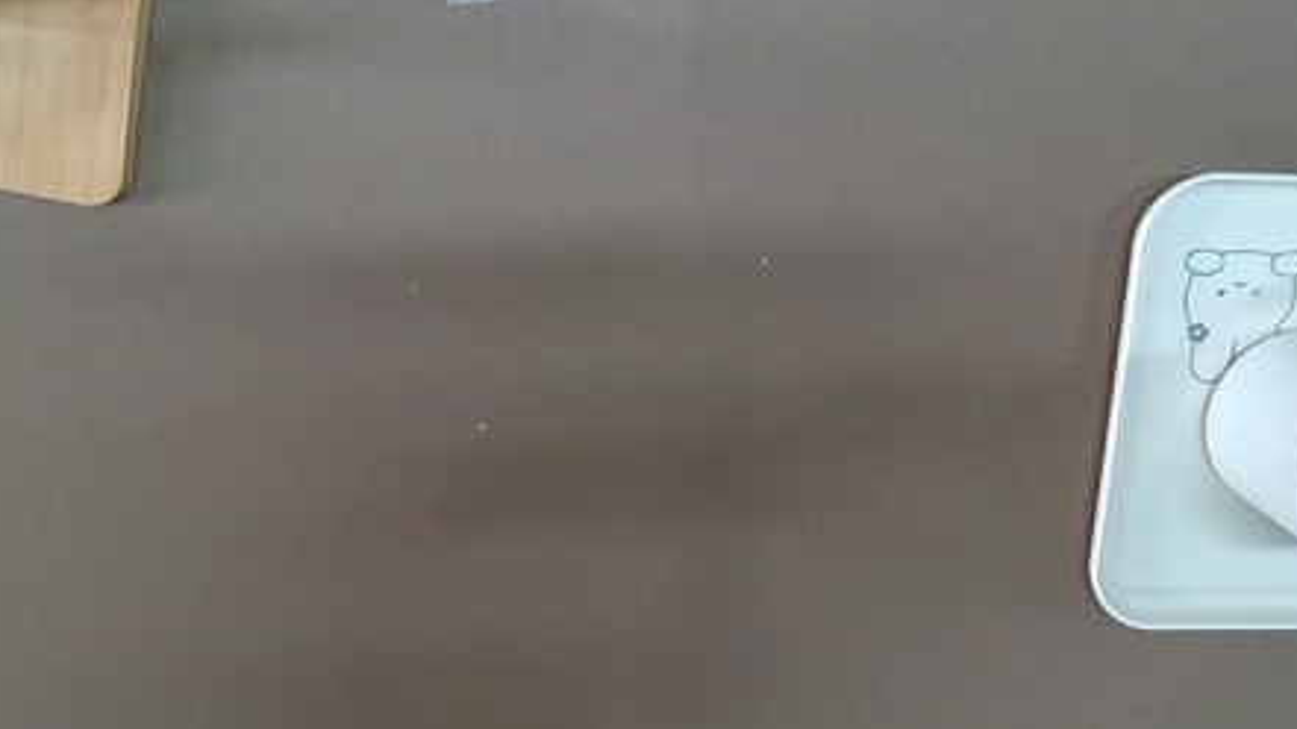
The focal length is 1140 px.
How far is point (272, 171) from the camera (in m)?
0.48
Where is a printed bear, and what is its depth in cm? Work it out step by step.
Location: (1239, 289)
Edges: (1186, 315), (1289, 315)
Size in pixels = 1289 - 1186 = 103 px
Actual size ≈ 4.9 cm
Distance from the camera = focal length × actual size / size in pixels = 1140 × 4.9 / 103 = 54.2 cm
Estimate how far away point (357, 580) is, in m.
0.53
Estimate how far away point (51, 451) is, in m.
0.50
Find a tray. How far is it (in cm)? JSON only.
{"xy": [1186, 559], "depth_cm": 54.6}
